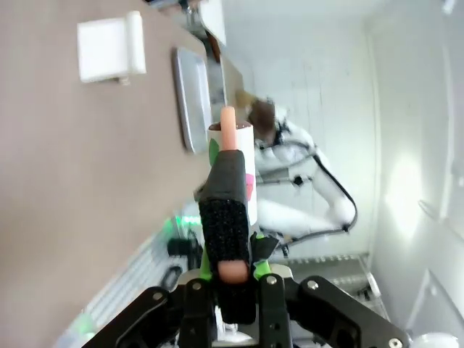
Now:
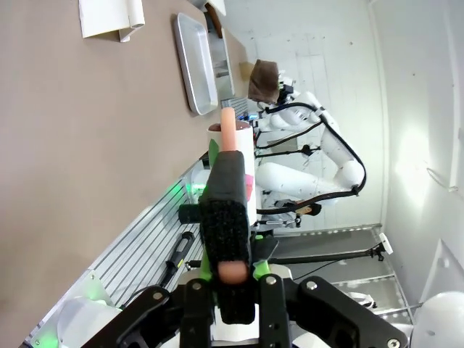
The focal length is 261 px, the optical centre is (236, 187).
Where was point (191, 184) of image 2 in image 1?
[181, 217]
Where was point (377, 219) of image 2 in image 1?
[365, 247]
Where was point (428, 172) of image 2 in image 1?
[419, 204]
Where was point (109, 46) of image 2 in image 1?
[108, 90]
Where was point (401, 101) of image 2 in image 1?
[393, 133]
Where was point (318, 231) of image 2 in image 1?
[306, 260]
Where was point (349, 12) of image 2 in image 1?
[347, 42]
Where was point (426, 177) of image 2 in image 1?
[416, 209]
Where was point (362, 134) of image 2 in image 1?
[353, 164]
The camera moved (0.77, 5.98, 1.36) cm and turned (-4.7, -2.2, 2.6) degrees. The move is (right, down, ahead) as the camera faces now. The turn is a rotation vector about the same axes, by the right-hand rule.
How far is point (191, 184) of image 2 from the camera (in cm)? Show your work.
Match in image 1: (181, 217)
Lens distortion: small
Corrected for the turn = (181, 217) rotated by (4.7, 2.2, -2.6) degrees = (193, 198)
Shift in y = 198 - 184 = 14 px
Pixels from centre = 198 - 187 = 11 px
Depth = (focal length · move down - pixels from centre · move ahead) / shift = (261 · 5.98 - 11 · 1.36) / 14 = (1560.78 - 14.96) / 14 = 1545.82 / 14 = 110.4 cm
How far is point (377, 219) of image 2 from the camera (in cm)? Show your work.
Match in image 1: (365, 247)
Lens distortion: too large to triangulate
Depth by eye ≈ 406.6 cm
